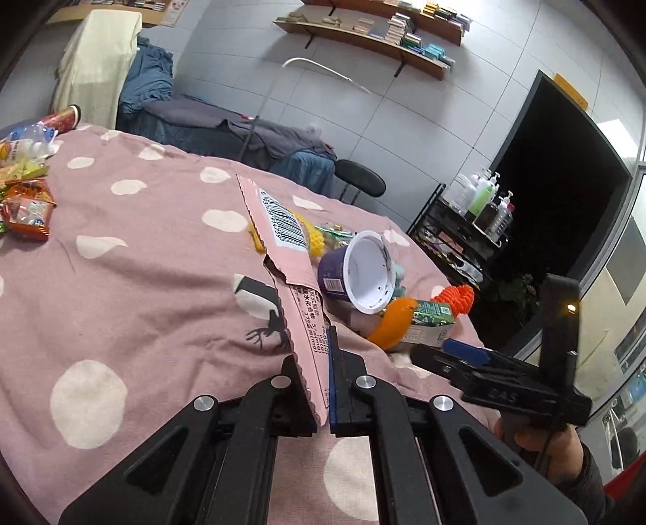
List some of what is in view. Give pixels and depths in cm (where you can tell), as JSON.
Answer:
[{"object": "torn pink snack wrapper", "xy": [301, 279], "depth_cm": 9.3}, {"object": "plastic bottle", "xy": [28, 139]}, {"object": "red can", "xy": [65, 119]}, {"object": "black stool", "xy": [359, 180], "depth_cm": 125.7}, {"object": "pink dotted tablecloth", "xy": [141, 283], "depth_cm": 17.2}]

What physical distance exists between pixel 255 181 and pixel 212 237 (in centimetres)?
22.9

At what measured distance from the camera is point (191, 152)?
0.925m

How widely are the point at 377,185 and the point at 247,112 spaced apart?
1.261 meters

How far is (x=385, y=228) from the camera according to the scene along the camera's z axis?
1.661 ft

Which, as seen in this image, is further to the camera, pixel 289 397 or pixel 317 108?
pixel 317 108

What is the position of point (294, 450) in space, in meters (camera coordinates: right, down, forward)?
(-0.018, 0.112, 0.123)

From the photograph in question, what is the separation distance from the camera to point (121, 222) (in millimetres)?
223

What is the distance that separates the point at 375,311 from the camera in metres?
0.265

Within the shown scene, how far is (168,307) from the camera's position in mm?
168

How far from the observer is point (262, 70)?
4.766 ft

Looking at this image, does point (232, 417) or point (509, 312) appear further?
point (509, 312)

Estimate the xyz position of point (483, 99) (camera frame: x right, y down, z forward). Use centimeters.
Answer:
(88.4, -94.3, 90.8)

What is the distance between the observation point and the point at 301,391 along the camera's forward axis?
8.0 centimetres

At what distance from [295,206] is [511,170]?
1.405m

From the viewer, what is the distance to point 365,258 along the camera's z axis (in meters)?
0.286

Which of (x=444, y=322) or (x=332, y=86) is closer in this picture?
(x=444, y=322)

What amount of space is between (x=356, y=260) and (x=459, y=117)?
4.349 ft
